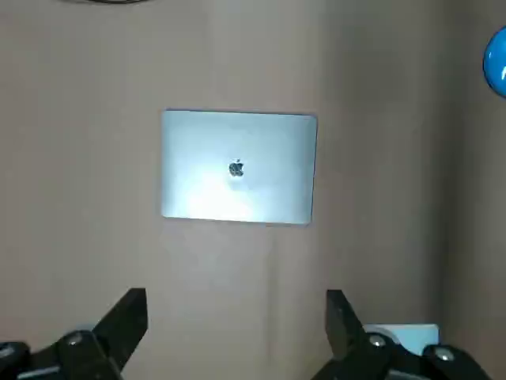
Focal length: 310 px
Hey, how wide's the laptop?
Looks like 21.3 cm.
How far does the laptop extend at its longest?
My estimate is 30.3 cm.
